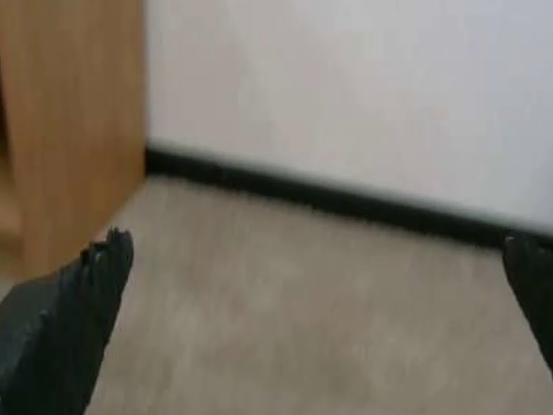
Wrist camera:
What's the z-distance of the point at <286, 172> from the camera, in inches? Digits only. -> 32.5
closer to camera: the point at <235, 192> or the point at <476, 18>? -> point at <476, 18>
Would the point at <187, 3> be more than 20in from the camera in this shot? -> Yes
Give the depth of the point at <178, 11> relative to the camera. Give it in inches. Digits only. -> 30.5
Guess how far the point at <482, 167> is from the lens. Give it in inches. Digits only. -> 29.6
